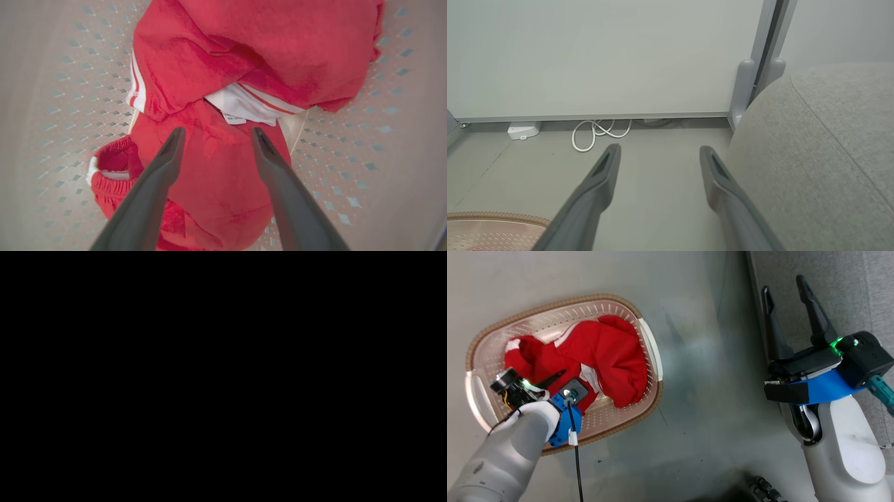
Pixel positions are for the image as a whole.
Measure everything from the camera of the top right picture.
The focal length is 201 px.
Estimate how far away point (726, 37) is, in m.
0.475
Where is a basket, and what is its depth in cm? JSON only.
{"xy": [483, 217], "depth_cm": 30.9}
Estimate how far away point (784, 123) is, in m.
0.204
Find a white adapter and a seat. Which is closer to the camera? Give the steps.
White adapter: pixel (523, 130), depth ≈ 67.8 cm
Seat: pixel (831, 158), depth ≈ 14.8 cm
Compare the depths: 14.8 < 67.8
Answer: seat
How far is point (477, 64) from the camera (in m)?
0.532
